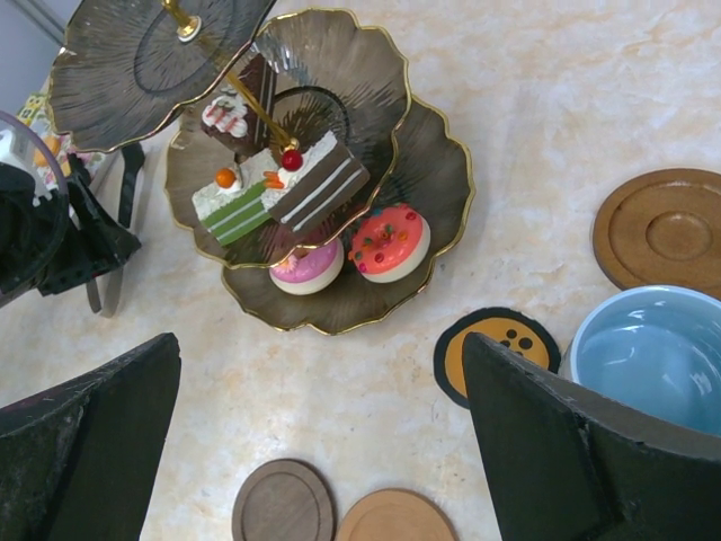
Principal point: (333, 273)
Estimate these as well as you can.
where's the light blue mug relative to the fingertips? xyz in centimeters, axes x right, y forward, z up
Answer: (22.4, 17.0, -3.1)
